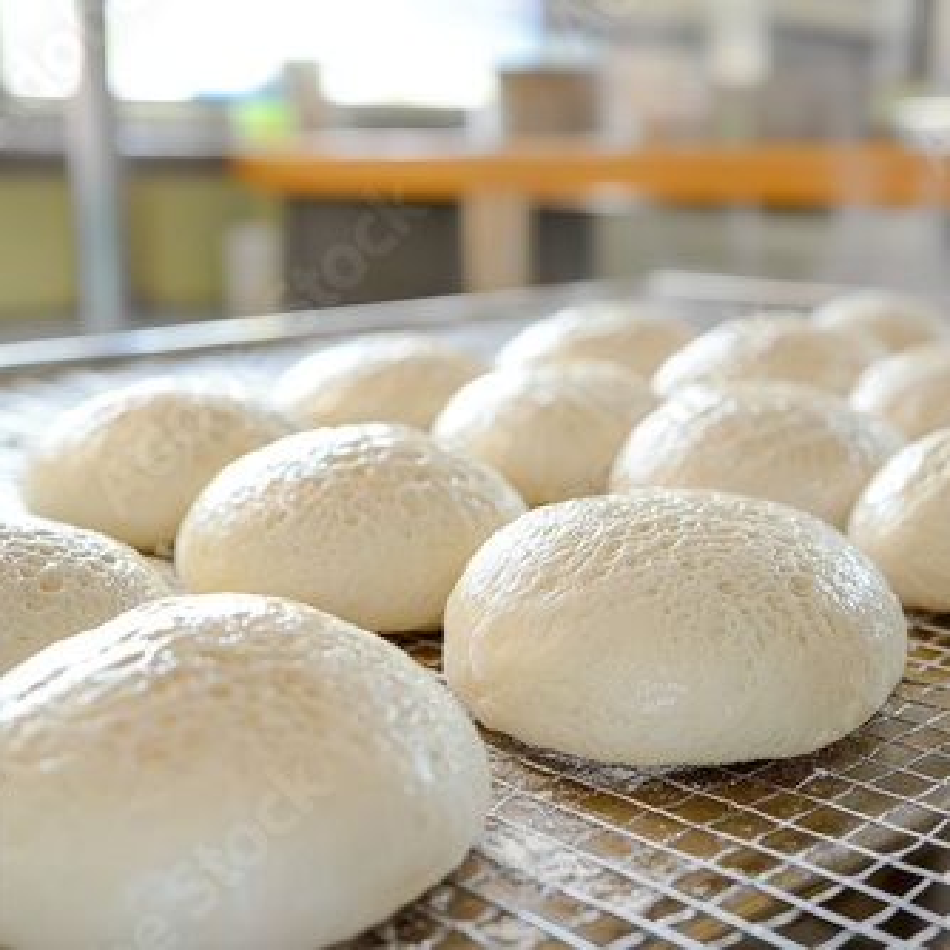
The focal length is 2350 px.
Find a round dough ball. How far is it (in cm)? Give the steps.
Position in the image: (672, 632)
Endpoints: (450, 627), (905, 638)
Apparent size = √((905 - 450)² + (638 - 627)²) = 455 px
Actual size ≈ 9.8 cm
Distance from the camera = focal length · actual size / apparent size = 2350 · 9.8 / 455 = 50.6 cm
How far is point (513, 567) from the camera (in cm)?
52.4
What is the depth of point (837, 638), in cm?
51.2
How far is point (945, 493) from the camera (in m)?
0.598
